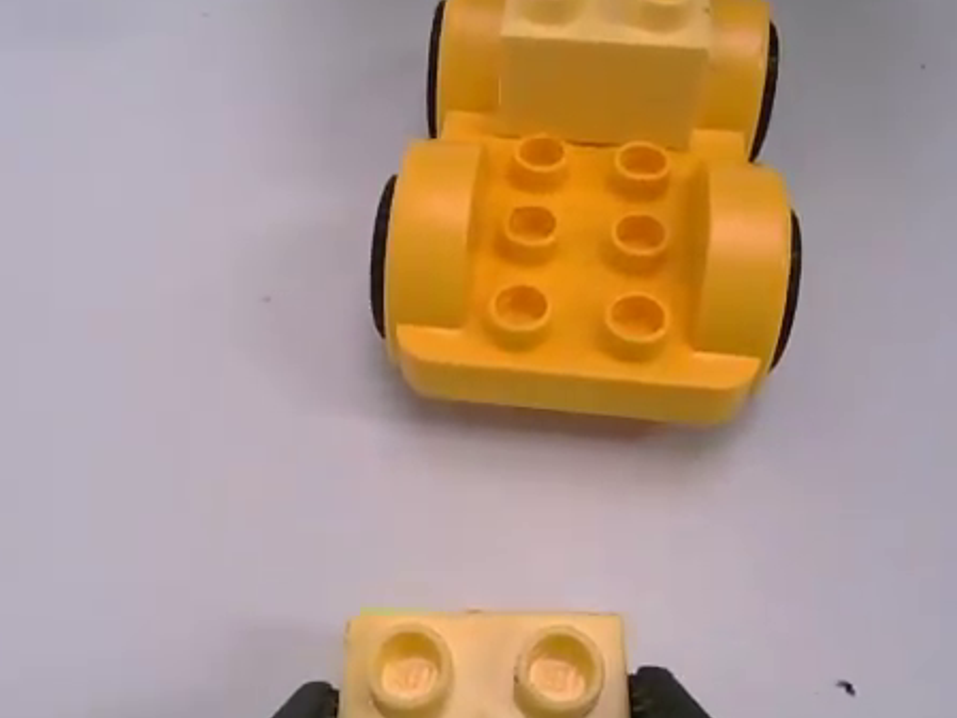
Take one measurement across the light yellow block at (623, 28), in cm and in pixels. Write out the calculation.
Real size ≈ 3.2 cm
Edge pixels: (501, 20), (712, 34)
Size in the image = √((712 - 501)² + (34 - 20)²) = 211 px
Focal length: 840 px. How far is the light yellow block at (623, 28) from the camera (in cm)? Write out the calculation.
Depth = focal length × real size / size in the image = 840 × 3.2 / 211 = 12.7 cm
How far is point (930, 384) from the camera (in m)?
0.137
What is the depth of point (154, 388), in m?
0.138
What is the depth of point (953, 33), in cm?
18.8
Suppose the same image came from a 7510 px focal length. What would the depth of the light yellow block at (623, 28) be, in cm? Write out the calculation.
Depth = focal length × real size / size in the image = 7510 × 3.2 / 211 = 113.9 cm
